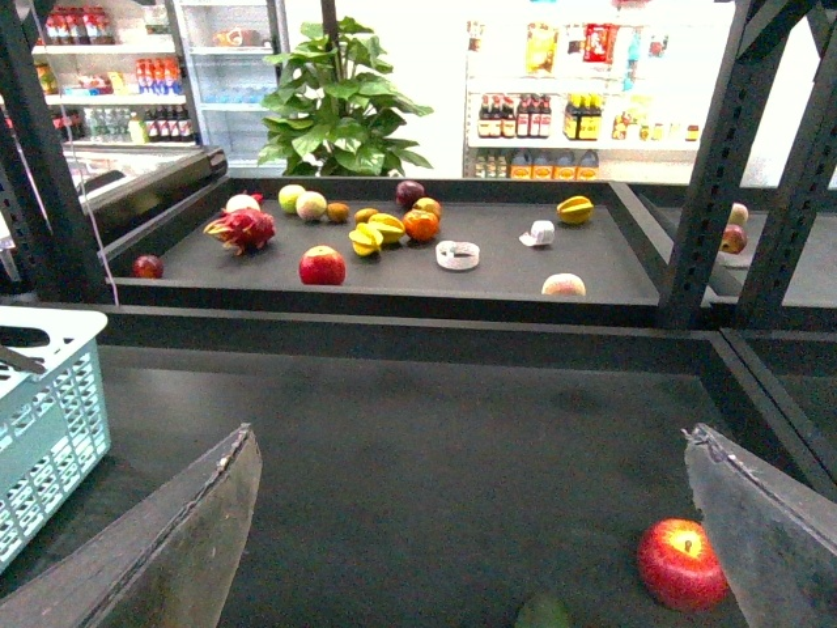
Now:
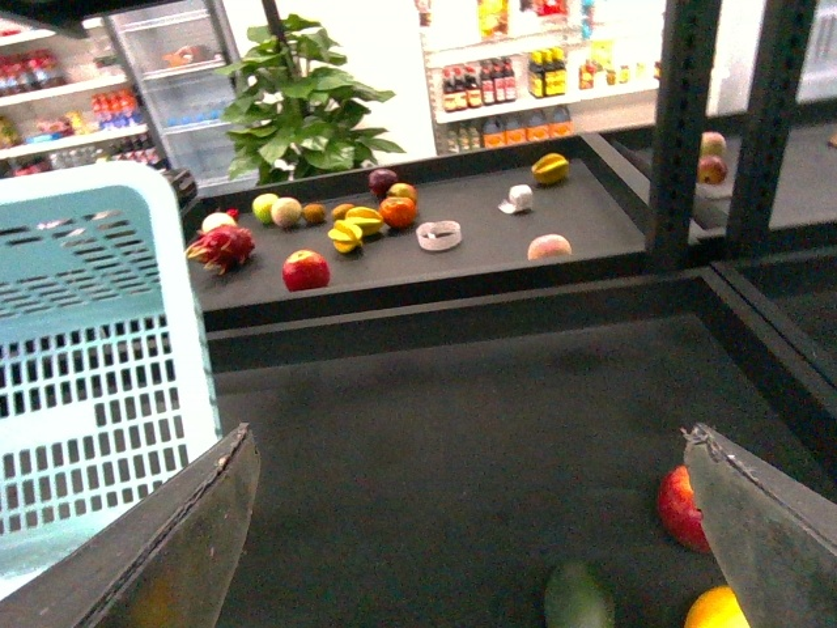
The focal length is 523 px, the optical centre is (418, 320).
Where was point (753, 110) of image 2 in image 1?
[785, 189]
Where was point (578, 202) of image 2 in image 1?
[597, 246]
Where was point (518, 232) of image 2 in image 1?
[535, 265]
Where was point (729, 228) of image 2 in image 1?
[742, 298]
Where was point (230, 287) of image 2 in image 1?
[245, 269]
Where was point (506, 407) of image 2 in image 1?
[501, 434]
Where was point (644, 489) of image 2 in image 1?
[625, 538]
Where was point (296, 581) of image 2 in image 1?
[269, 569]
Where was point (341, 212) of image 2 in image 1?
[365, 216]
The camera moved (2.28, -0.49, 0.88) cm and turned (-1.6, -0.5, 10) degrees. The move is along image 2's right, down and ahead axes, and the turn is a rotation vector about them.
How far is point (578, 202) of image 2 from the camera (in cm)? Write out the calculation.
Match in image 1: (597, 246)
Lens distortion: small
Without the rotation = (597, 246) rotated by (1.6, 0.5, -10) degrees = (586, 200)
Shift in x = 586 - 578 = 8 px, too small to triangulate
Depth ~ 119.1 cm
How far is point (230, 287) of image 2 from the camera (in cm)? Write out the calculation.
Match in image 1: (245, 269)
Lens distortion: small
Without the rotation = (245, 269) rotated by (1.6, 0.5, -10) degrees = (242, 285)
Shift in x = 242 - 230 = 12 px
Pixels from centre = 242 - 418 = -176 px
Depth = (focal length * move right - pixels from centre * move ahead) / shift = (523 * 2.28 - (-176) * 0.88) / 12 = (1192.44 - (-154.88)) / 12 = 1347.32 / 12 = 112.3 cm
